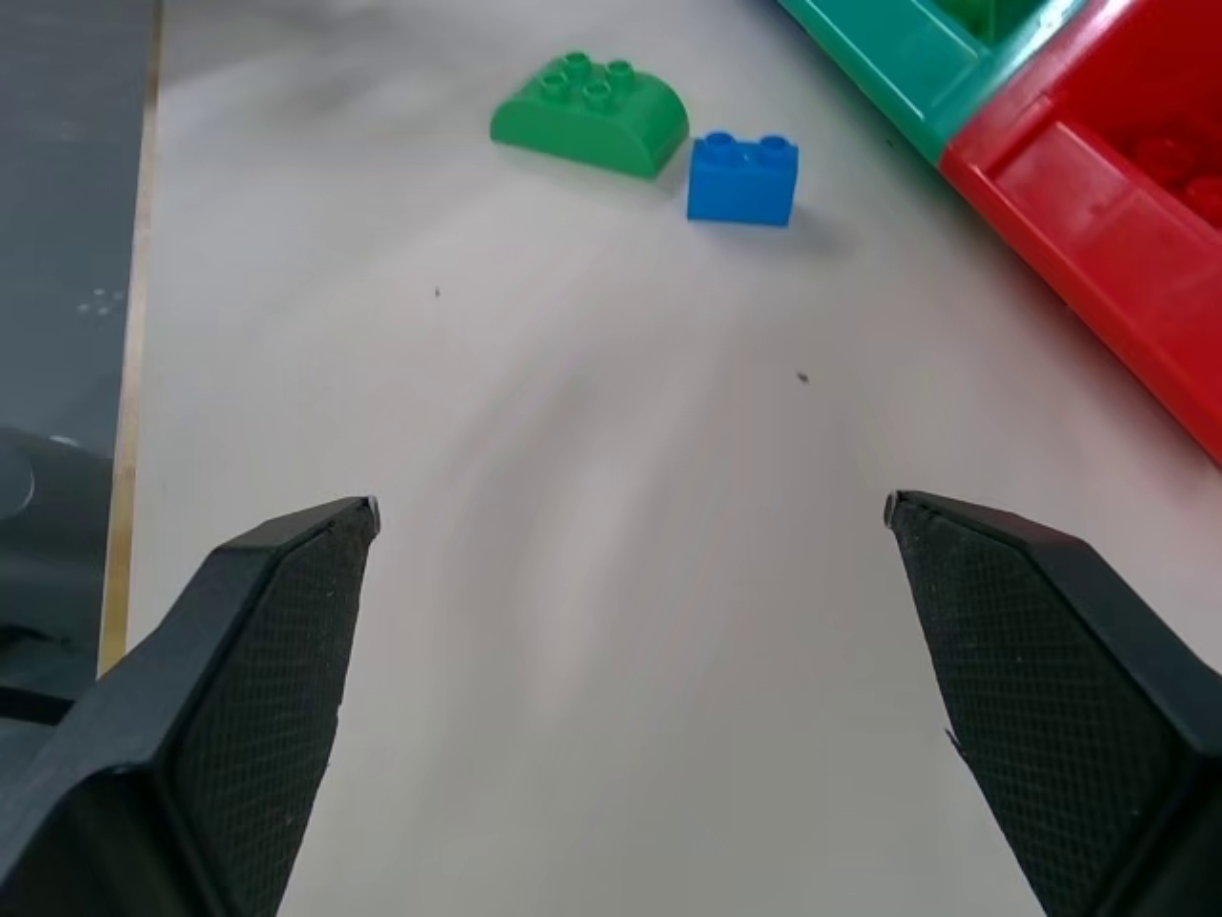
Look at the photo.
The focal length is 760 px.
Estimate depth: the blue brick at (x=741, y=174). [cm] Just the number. 22.4
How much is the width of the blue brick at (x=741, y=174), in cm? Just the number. 3.1
